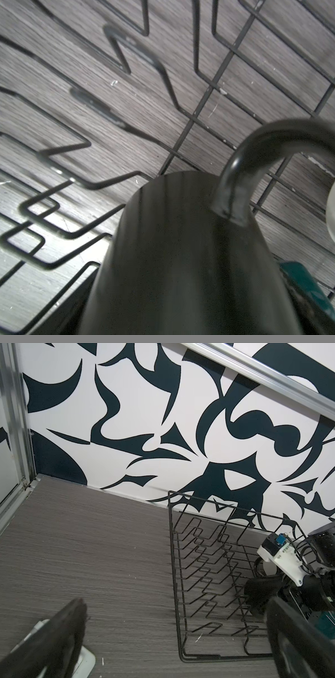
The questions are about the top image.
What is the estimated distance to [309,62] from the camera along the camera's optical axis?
138 mm

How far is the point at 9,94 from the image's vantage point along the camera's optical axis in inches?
5.92

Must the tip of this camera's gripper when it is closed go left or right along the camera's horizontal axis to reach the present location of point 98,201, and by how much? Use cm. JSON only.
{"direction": "left", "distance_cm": 6.6}

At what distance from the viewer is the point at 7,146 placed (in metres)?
0.16

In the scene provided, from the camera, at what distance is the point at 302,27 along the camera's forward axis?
0.14m

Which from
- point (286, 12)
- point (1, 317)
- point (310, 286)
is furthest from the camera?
point (1, 317)

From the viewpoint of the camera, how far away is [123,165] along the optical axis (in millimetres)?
158

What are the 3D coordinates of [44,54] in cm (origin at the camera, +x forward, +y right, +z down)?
(14.5, -8.6, -7.6)

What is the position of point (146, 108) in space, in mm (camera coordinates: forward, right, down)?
(150, -16, -43)

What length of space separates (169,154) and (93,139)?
0.199 feet

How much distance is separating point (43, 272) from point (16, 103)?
0.14 m

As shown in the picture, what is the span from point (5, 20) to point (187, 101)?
0.442ft

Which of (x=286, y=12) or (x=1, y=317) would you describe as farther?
(x=1, y=317)

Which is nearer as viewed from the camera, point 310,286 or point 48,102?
point 310,286

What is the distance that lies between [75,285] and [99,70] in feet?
0.58

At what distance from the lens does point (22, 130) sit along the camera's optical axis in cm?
15.5

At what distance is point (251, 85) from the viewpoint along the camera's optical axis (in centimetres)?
14.5

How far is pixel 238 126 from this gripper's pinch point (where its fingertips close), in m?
0.11

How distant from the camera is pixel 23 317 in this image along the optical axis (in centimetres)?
18.8

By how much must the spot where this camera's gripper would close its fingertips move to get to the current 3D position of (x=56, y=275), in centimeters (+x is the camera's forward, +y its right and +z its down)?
(8.7, -10.7, 4.0)

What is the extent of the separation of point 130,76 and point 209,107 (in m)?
0.07

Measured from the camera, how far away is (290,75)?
0.468 feet

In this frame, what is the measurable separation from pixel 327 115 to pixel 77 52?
20.6cm

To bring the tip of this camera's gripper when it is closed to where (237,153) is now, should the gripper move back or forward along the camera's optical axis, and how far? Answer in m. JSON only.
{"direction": "back", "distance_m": 0.032}

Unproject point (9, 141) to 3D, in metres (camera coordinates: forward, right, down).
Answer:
(0.158, -0.119, -0.018)

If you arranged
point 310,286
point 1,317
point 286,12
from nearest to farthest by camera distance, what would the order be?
1. point 310,286
2. point 286,12
3. point 1,317
